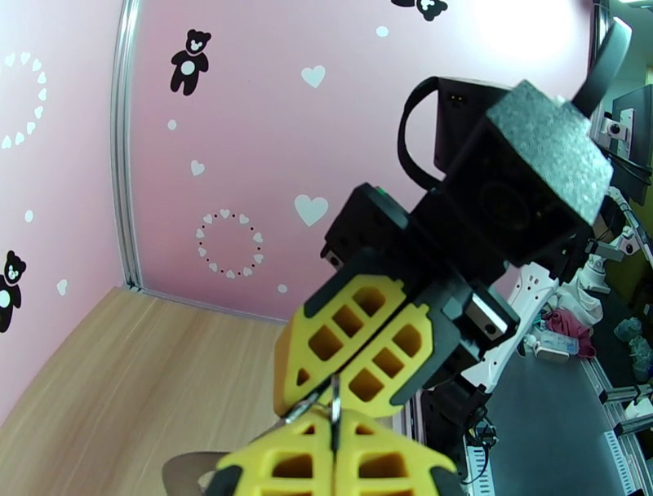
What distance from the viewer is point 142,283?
840mm

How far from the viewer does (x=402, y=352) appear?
4.74 inches

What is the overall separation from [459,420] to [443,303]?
16.41 inches

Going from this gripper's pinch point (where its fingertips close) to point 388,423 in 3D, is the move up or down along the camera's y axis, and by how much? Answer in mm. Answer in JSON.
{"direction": "down", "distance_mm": 243}

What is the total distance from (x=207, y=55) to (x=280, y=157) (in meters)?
0.286

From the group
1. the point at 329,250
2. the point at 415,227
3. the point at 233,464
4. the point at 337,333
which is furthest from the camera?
the point at 329,250

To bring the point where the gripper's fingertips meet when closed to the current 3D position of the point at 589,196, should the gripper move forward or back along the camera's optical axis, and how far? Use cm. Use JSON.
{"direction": "back", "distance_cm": 2.4}

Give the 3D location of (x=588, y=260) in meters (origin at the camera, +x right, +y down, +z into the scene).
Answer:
(0.994, 0.020, 1.052)

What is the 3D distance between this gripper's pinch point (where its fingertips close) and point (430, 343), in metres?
0.049

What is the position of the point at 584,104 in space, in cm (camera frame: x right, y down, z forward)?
(7.3, -4.4, 7.1)

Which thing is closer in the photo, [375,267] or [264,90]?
[375,267]

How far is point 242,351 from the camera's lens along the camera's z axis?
64.8 cm

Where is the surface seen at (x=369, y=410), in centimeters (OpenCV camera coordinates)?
(1.2, 5.4, 11.1)

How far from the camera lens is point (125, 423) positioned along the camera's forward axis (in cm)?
43.1

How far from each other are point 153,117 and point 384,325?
765 mm

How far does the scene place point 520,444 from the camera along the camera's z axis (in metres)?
0.483

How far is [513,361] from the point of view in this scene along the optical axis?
0.694m

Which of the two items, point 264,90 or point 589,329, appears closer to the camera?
point 264,90

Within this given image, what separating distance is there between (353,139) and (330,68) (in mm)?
153

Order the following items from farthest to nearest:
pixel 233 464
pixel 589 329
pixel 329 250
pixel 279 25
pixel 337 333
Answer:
pixel 589 329 → pixel 279 25 → pixel 329 250 → pixel 337 333 → pixel 233 464

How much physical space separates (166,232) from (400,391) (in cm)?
79.7

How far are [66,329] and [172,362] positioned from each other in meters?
0.291

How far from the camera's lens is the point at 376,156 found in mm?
650

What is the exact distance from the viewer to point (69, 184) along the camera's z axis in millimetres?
543

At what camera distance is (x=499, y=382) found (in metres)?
0.635

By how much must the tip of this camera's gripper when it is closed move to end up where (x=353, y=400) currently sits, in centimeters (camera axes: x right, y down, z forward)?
(0.4, 0.2, 2.2)

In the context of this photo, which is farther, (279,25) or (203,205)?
(203,205)
